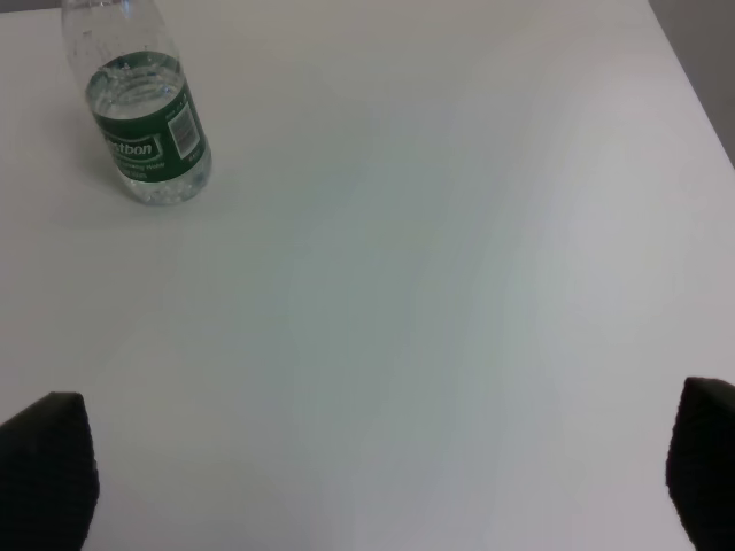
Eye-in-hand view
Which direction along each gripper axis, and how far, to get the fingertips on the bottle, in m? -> 0.137 metres left; 0.043 metres up; 0.302 metres forward
